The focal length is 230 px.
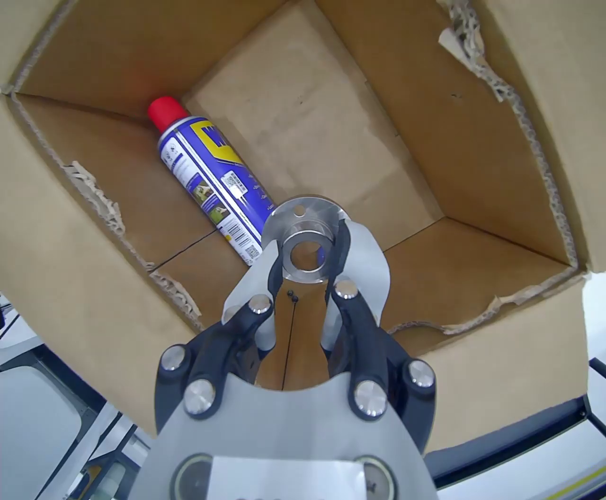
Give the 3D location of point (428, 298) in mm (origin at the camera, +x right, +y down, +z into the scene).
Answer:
(107, 44, 177)

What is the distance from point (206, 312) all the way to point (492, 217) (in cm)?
23.9

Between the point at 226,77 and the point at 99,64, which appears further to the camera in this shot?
the point at 226,77

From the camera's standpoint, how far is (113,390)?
0.176 meters

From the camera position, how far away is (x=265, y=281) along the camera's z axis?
99 mm

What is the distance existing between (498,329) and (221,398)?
167mm

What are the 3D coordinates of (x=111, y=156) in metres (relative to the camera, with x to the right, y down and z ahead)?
(-0.147, -0.069, 0.174)

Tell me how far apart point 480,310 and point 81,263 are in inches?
10.48

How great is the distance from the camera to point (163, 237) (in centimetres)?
17.6

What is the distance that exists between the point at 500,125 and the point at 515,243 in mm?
100

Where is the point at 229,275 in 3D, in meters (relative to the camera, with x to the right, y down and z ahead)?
(-0.063, 0.031, 0.217)

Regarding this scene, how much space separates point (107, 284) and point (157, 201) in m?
0.078

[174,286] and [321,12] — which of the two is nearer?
[174,286]

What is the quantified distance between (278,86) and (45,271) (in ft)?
0.861

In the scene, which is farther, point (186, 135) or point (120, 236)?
point (186, 135)

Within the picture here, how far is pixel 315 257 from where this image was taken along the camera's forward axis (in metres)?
0.129

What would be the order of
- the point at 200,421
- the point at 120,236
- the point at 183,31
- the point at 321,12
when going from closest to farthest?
1. the point at 200,421
2. the point at 120,236
3. the point at 183,31
4. the point at 321,12

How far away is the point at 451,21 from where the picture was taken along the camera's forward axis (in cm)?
9.7

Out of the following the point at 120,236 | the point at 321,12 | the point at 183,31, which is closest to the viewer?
the point at 120,236

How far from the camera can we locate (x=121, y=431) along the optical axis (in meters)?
1.097

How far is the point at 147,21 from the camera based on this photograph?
0.478 feet

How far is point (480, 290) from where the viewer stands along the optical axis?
0.498 feet

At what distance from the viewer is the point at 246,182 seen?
8.87 inches
